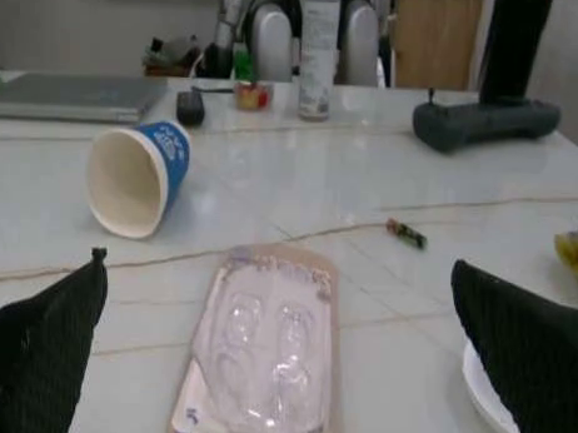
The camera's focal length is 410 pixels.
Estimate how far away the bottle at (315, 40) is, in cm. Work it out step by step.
Physical size ≈ 5.4 cm
Endpoints: (302, 39), (337, 42)
Size in the image = √((337 − 302)² + (42 − 39)²) = 35 px
Distance = focal length × physical size / size in the image = 410 × 5.4 / 35 = 63.3 cm
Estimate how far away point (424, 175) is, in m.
0.525
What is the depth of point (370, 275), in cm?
37.6
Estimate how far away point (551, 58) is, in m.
1.435
